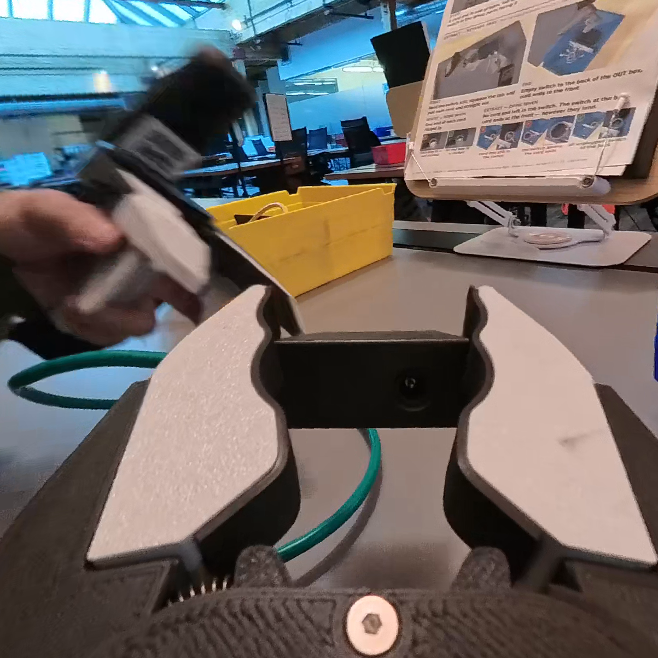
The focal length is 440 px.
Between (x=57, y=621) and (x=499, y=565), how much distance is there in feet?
0.183

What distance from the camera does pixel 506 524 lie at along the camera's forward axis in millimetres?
65

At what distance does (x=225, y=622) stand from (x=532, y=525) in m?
0.043

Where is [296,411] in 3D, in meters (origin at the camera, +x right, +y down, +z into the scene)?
(-0.008, 0.023, 0.126)

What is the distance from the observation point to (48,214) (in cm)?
23.4

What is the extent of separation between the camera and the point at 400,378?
0.389ft

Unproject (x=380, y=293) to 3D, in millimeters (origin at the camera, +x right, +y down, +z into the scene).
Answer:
(63, -43, 513)

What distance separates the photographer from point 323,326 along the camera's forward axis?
1.468 ft

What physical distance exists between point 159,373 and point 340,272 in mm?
502

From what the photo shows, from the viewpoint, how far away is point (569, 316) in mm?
379

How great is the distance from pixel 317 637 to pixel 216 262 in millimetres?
234

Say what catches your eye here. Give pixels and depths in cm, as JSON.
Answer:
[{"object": "yellow bin", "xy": [313, 231], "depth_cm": 53.5}]

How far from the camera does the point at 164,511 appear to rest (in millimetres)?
70

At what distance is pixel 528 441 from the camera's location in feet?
0.245

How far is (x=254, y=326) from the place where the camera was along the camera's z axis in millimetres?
109
